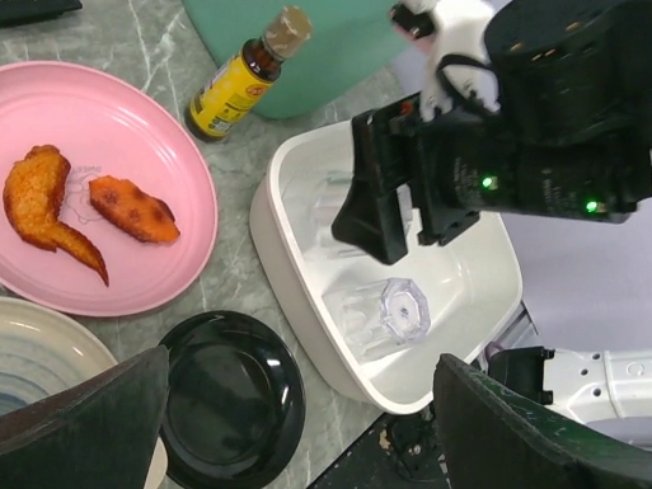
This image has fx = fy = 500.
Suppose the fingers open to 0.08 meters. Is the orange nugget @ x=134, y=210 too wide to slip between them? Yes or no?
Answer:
No.
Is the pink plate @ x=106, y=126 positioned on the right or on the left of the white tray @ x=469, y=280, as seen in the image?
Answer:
Left.
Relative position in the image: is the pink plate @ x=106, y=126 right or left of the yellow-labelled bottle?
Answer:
Left.
